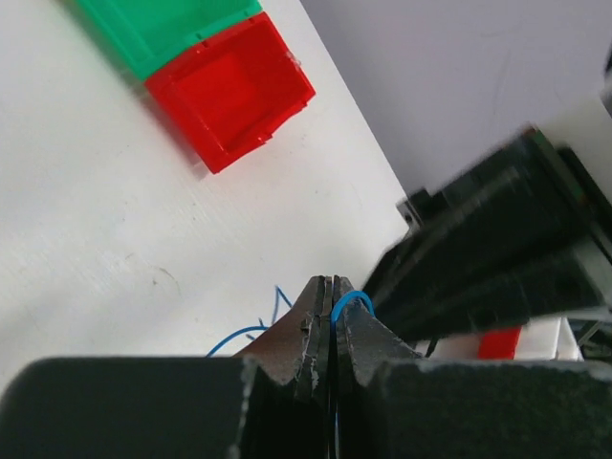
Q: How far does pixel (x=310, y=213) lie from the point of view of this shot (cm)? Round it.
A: ~61 centimeters
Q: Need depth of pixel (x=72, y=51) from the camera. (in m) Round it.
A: ~0.43 meters
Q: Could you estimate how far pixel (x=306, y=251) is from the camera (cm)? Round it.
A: ~59 centimeters
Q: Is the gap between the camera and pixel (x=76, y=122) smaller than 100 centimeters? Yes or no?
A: yes
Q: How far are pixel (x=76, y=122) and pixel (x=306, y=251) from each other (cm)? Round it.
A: ~31 centimeters
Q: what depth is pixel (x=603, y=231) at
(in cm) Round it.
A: ~12 centimeters
